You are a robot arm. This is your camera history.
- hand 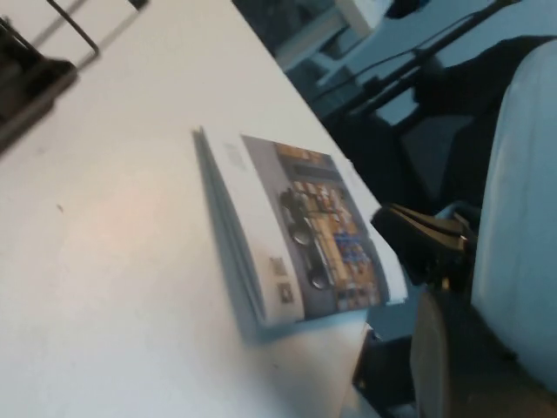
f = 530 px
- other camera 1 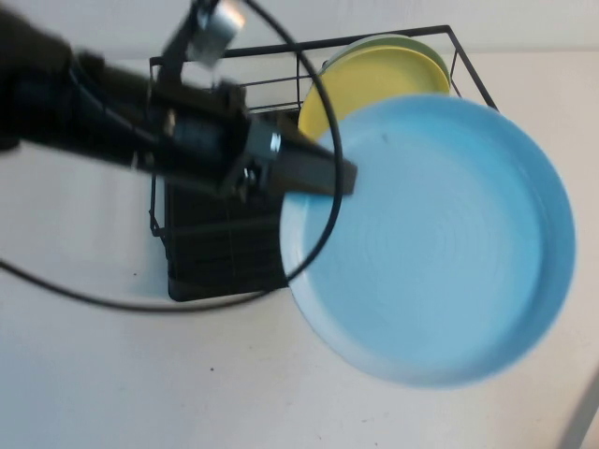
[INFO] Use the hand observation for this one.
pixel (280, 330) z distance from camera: 47.6 cm
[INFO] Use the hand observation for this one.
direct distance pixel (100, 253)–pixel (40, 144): 8.9 cm
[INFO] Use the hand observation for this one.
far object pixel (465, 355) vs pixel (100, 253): Pixel (100, 253)
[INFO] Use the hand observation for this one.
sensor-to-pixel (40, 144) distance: 37.6 cm
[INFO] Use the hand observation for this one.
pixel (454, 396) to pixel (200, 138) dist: 45.9 cm
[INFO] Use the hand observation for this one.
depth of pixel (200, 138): 50.8 cm
